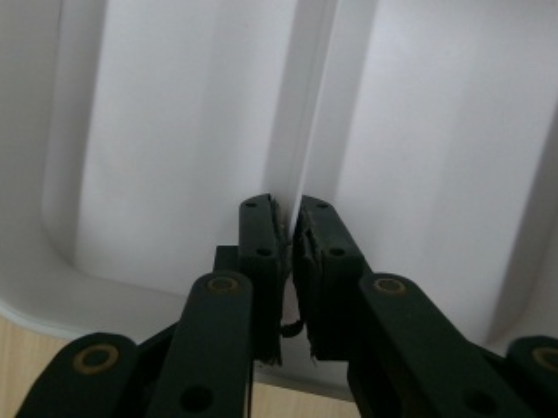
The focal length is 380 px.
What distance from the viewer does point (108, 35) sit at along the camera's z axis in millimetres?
156

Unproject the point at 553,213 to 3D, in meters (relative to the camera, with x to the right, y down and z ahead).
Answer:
(0.119, 0.002, 0.172)

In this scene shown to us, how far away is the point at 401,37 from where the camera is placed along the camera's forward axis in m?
0.157

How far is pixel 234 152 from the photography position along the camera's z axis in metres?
0.162

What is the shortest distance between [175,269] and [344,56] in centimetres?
11.8

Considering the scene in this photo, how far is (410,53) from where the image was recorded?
0.158 meters

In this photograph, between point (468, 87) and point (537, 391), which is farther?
point (468, 87)

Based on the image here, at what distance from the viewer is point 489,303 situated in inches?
6.98

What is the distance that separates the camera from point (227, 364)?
53 millimetres

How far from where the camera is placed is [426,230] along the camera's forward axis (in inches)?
6.75

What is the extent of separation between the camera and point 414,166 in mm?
168

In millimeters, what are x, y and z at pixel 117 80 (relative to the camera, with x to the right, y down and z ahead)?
(-70, -56, 159)

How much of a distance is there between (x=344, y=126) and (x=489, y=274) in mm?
93

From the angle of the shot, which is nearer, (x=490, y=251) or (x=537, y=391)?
(x=537, y=391)

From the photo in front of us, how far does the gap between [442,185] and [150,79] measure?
0.134 meters

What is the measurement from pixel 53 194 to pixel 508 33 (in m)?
0.202
